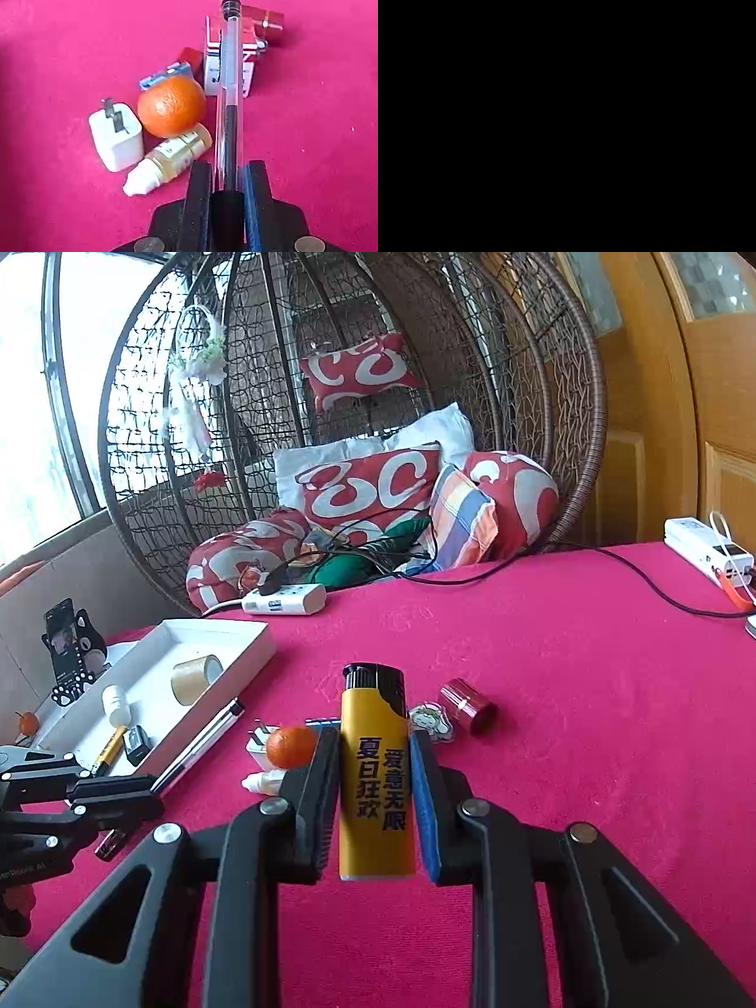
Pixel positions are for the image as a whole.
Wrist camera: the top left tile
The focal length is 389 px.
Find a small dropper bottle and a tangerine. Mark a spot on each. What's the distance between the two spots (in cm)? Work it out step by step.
Small dropper bottle: at (166, 159), depth ~ 21.7 cm
Tangerine: at (172, 106), depth ~ 21.4 cm
Offset in the image plane ~ 3.1 cm
Depth offset = 21.7 - 21.4 = 0.3 cm
Total distance = sqrt(offset in the image plane**2 + depth offset**2) = sqrt(3.1**2 + 0.3**2) = 3.1 cm
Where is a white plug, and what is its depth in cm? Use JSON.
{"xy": [115, 138], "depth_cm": 21.4}
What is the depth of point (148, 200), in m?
0.21
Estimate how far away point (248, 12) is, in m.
0.32
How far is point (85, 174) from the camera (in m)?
0.22
